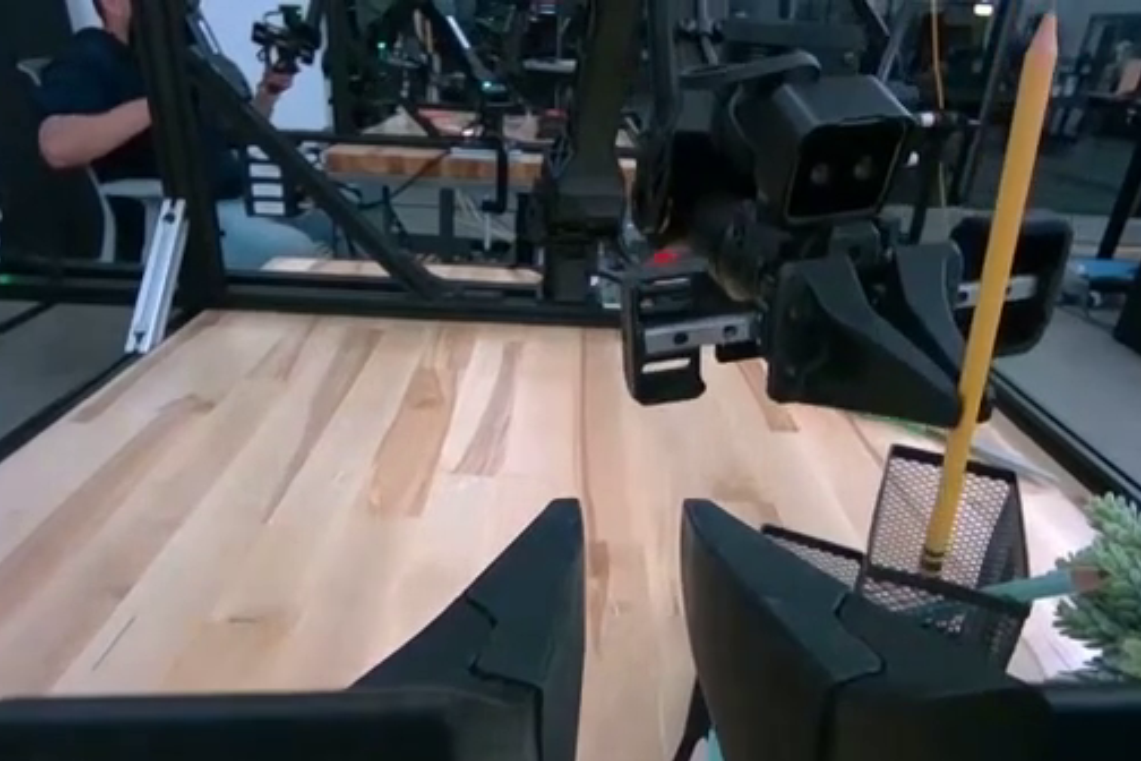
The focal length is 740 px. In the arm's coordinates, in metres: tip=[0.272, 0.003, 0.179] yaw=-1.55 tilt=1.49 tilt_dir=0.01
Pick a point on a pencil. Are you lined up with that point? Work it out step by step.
Pencil: pixel (999, 250)
Where the gripper would land if lowered vertically: below the image
Error right in the image ≈ 0.106 m
Error up in the image ≈ 0.115 m
Image right, in the arm's axes = (cos(yaw), sin(yaw)) = (cos(-1.55), sin(-1.55)) = (0.021, -1.000)
Image up, in the arm's axes = (-sin(yaw), cos(yaw)) = (1.000, 0.021)
Move = error right × image right + error up × image up = 0.106 × (0.021, -1.000) + 0.115 × (1.000, 0.021) = (0.117, -0.104) m
New position = tip + move = (0.272, 0.003) + (0.117, -0.104) = (0.389, -0.101) m
Distance to move = √(0.117² + (-0.104)²) = 0.157 m
Lined up (within 0.02 m)? 0.157 ≥ 0.02, so no
